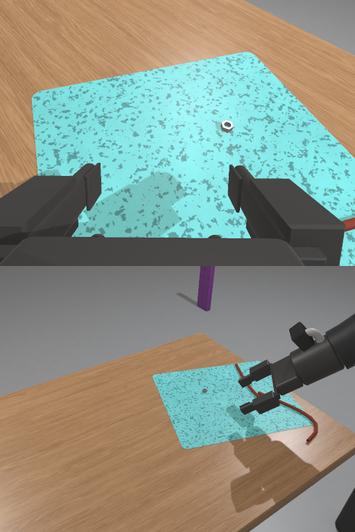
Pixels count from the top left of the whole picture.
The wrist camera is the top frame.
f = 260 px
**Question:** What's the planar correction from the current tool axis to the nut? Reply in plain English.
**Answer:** Move 53 millimetres right and 20 millimetres up.

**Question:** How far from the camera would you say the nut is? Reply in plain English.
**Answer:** That's 230 millimetres.

